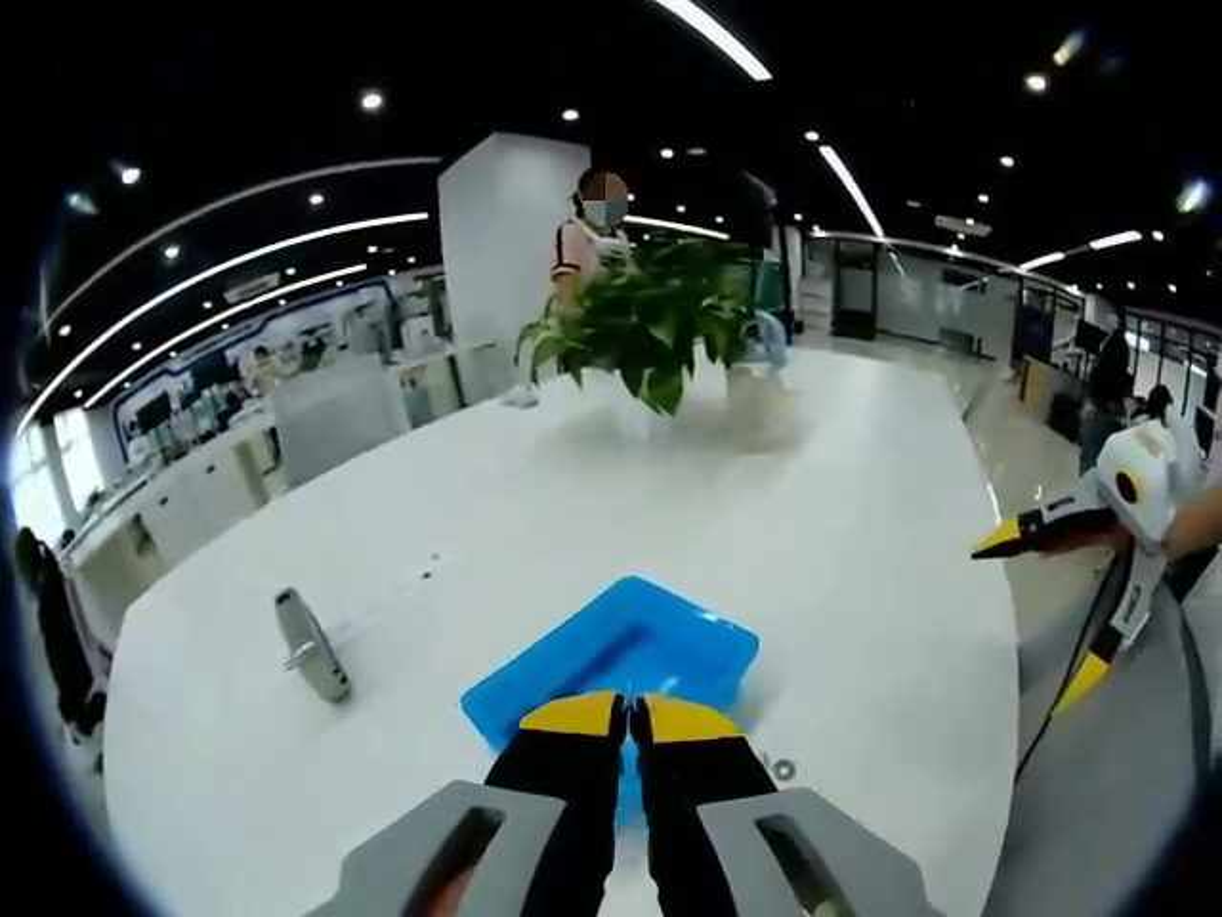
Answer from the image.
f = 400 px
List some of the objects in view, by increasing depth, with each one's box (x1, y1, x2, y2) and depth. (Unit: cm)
blue plastic tray: [460, 577, 758, 827]; 31.9 cm
green potted plant: [514, 239, 754, 416]; 52.3 cm

